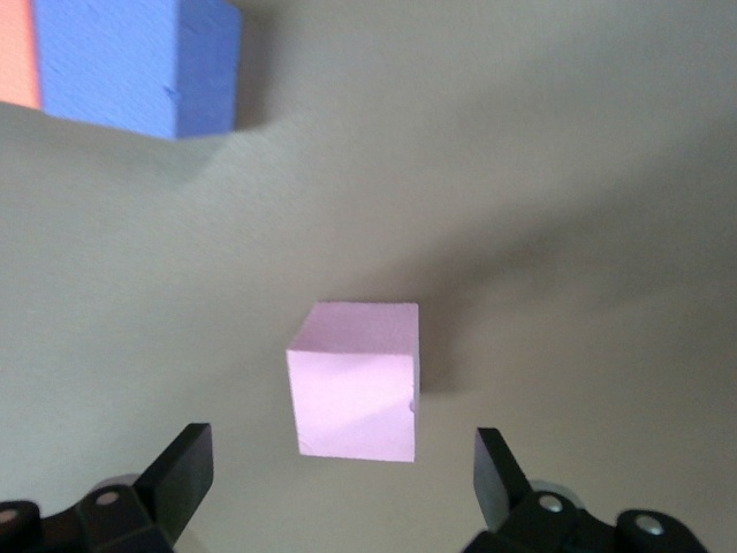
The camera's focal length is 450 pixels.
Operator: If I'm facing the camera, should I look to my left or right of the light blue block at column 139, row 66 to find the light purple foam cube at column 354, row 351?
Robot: Left
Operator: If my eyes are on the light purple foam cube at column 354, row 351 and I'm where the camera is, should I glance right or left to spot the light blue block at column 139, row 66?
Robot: Left
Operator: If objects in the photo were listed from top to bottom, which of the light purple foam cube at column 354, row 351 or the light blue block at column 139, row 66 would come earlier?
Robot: The light blue block
